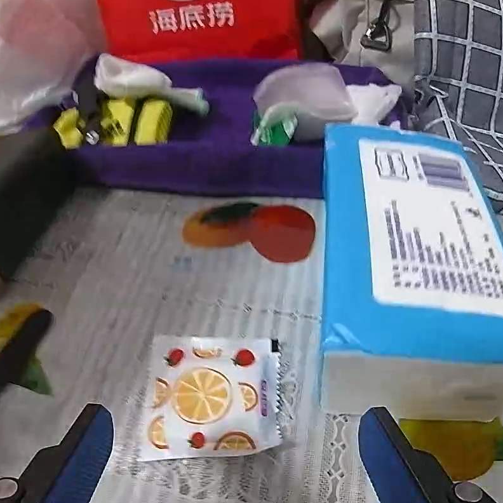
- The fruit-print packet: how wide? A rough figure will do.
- 6 cm
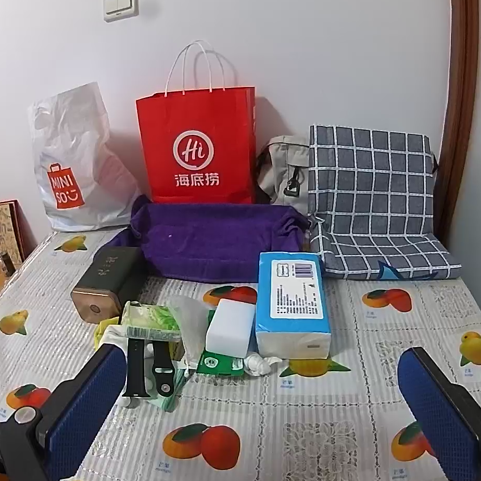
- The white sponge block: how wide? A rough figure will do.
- 5 cm
